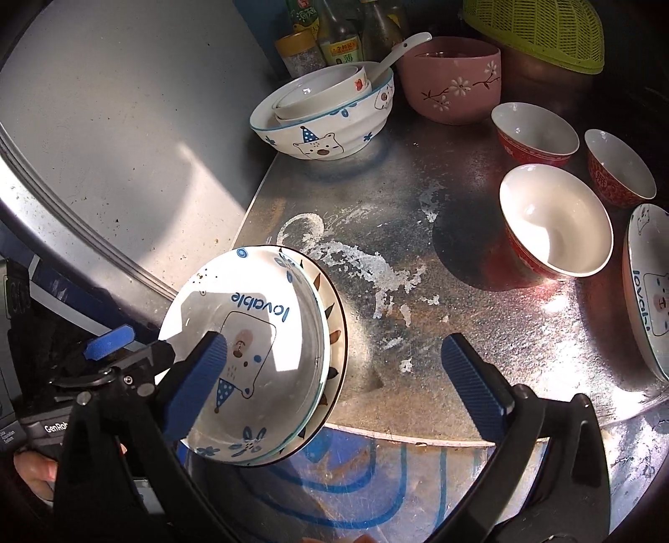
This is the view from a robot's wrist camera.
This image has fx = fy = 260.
Measured from the camera, point (431, 76) is 0.223 m away.
The estimated depth of point (351, 113) from the camera is 0.224 m.
The z-distance from the camera to point (148, 115) is 0.217 m.
